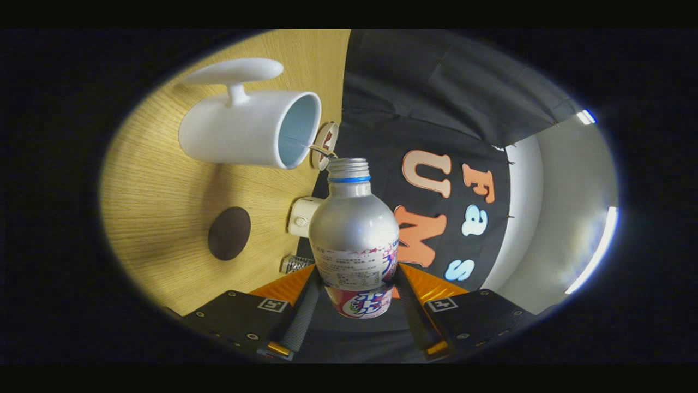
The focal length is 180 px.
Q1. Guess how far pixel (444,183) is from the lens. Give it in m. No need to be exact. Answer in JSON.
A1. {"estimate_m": 0.83}

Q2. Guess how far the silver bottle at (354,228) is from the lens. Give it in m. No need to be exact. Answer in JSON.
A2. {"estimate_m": 0.10}

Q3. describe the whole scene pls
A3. A gripper with black and orange fingers holds a silver metal bottle with no cap on. To the left is a wood-grain surface with a white mug and a dark round spot, and black cloth with colourful letters on it is behind the bottle. The view is a fisheye with dark edges, and bright lights show at the right.

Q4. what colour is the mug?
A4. white

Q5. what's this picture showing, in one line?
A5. A fisheye view of a gripper holding an open metal bottle near a mug on a wood-grain surface, with big decorative letters on black cloth nearby.

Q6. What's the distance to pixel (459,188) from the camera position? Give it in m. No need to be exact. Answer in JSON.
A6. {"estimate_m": 0.83}

